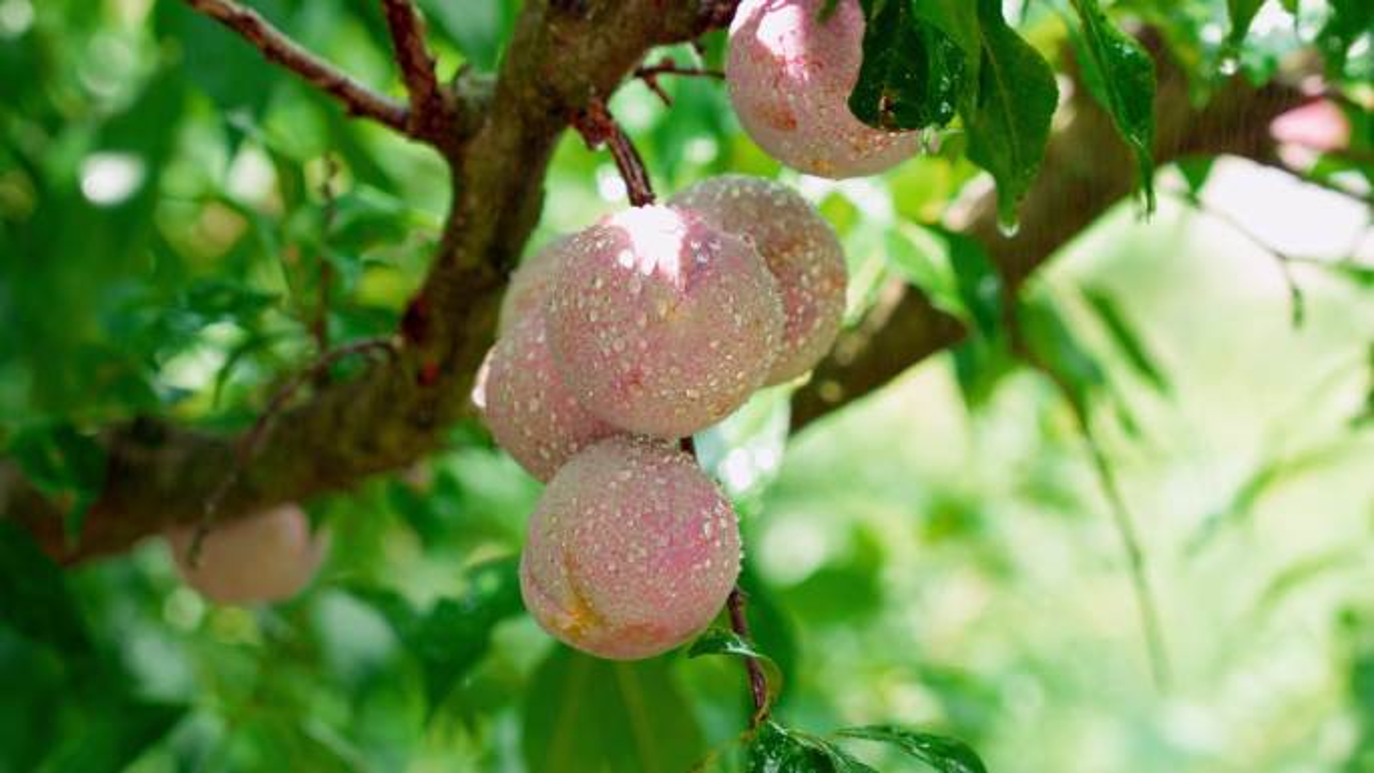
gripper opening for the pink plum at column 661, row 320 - 4.7 cm.
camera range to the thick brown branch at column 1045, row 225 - 75.1 cm.
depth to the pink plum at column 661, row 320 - 49.8 cm.
